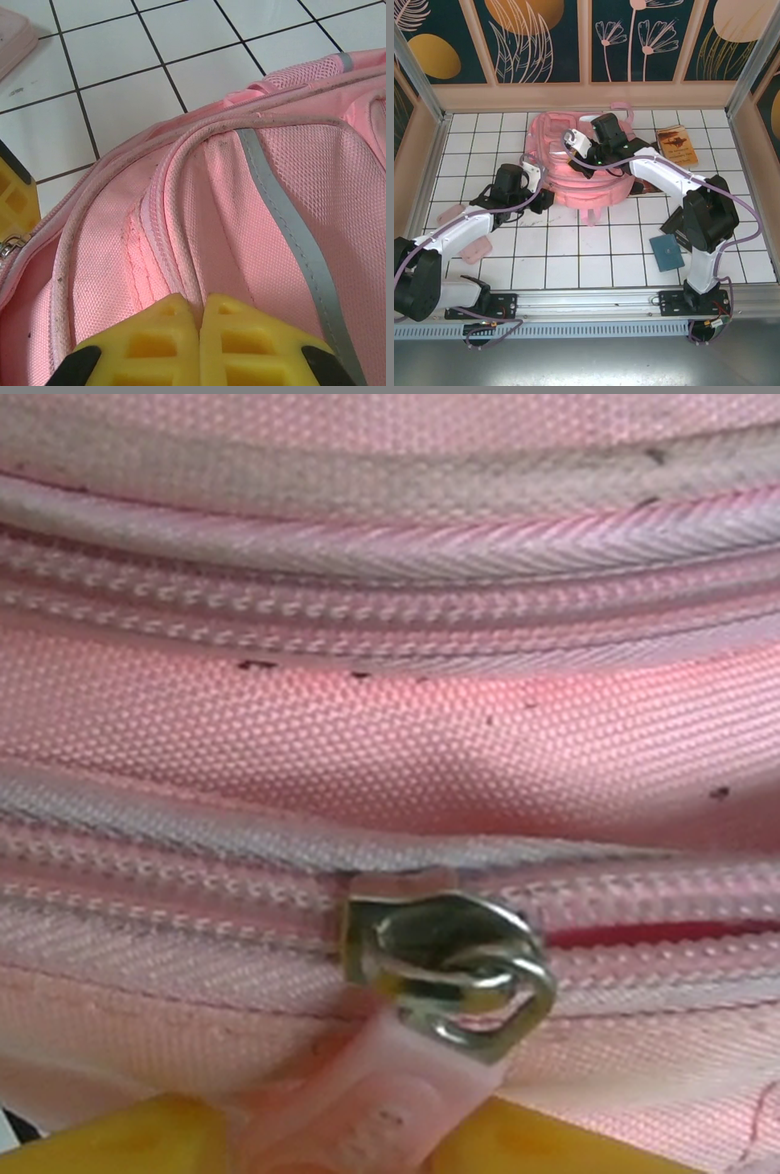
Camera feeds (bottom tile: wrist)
Measured from the camera, the metal slider at (450, 966) is 7 cm away.
The distance of the point at (705, 749) from the point at (642, 529) is about 2 cm.
The image puts the point at (596, 891) at a depth of 7 cm.
In this image, the depth of the point at (642, 529) is roughly 7 cm.
From the lens, the point at (35, 937) is about 7 cm away.
